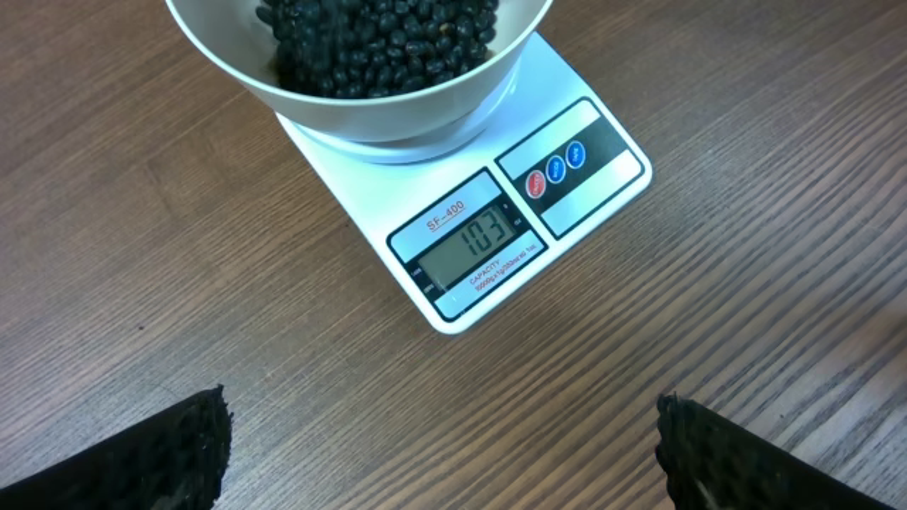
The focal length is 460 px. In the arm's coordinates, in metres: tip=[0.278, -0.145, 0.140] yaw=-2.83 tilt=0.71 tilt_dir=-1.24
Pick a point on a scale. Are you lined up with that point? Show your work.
Scale: at (567, 191)
Where the gripper would land if it went straight down: (456, 393)
Gap right in the image ≈ 0.058 m
Gap up in the image ≈ 0.106 m
Image right, in the arm's axes = (cos(yaw), sin(yaw)) = (cos(-2.83), sin(-2.83)) = (-0.952, -0.307)
Image up, in the arm's axes = (-sin(yaw), cos(yaw)) = (0.307, -0.952)
Move = gap right * image right + gap up * image up = 0.058 * (-0.952, -0.307) + 0.106 * (0.307, -0.952) = (-0.023, -0.119) m
New position = tip + move = (0.278, -0.145) + (-0.023, -0.119) = (0.255, -0.264) m
Distance to move = sqrt((-0.023)^2 + (-0.119)^2) = 0.121 m
Lined up (within 0.02 m)? 0.121 >= 0.02, so no
